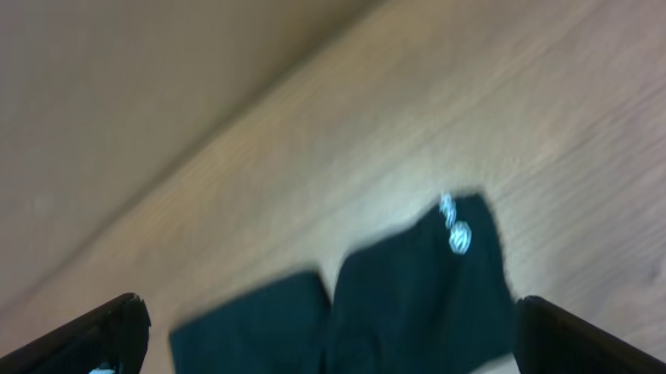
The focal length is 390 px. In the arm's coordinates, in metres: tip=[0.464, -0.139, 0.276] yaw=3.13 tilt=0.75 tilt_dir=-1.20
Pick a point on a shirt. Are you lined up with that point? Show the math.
Shirt: at (415, 312)
Where the gripper would land if lowered vertically: (432, 287)
Offset right in the image ≈ -0.016 m
Offset up in the image ≈ -0.021 m
Image right, in the arm's axes = (cos(yaw), sin(yaw)) = (cos(3.13), sin(3.13)) = (-1.000, 0.012)
Image up, in the arm's axes = (-sin(yaw), cos(yaw)) = (-0.012, -1.000)
Move = offset right × image right + offset up × image up = -0.016 × (-1.000, 0.012) + (-0.021) × (-0.012, -1.000) = (0.016, 0.021) m
Target = tip + move = (0.464, -0.139) + (0.016, 0.021) = (0.480, -0.118) m
Length of the move = √(0.016² + 0.021²) = 0.026 m
Lined up (within 0.02 m)? 0.026 ≥ 0.02, so no
